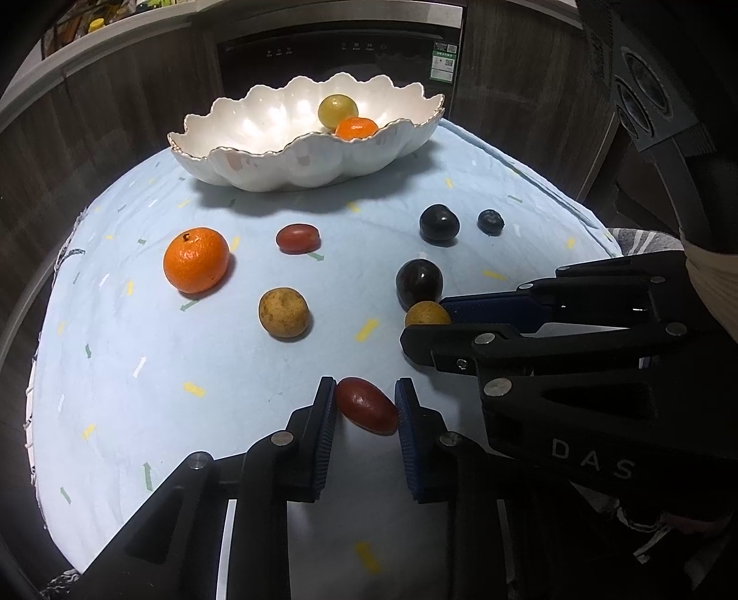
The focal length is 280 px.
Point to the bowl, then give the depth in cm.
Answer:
(258, 170), 16.9 cm

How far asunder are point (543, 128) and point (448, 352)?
22.11 inches

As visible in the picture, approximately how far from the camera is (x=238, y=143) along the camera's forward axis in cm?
27.7

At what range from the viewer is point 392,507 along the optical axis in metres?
0.098

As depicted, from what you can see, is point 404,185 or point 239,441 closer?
point 239,441

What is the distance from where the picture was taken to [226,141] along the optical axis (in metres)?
0.266

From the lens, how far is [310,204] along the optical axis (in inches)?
8.43

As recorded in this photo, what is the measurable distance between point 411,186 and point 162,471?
0.893 feet

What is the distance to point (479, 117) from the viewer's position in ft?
1.384

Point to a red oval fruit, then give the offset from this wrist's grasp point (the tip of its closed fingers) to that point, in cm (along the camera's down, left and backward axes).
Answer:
(366,405), offset (0.2, -0.1, 2.1)

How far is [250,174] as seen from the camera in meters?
0.173

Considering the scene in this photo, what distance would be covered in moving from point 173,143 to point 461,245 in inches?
10.60

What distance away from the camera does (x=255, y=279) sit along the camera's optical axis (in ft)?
0.557

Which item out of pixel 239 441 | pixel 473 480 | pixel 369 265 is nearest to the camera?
pixel 473 480

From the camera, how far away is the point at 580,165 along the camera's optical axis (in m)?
0.392

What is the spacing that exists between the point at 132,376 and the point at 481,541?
0.189 m

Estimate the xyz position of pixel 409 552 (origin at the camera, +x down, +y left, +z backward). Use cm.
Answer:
(10.0, -1.9, -8.6)

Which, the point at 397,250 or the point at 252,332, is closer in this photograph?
the point at 252,332

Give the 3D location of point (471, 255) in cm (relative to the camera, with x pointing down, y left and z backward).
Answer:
(-4.0, -7.3, -18.1)
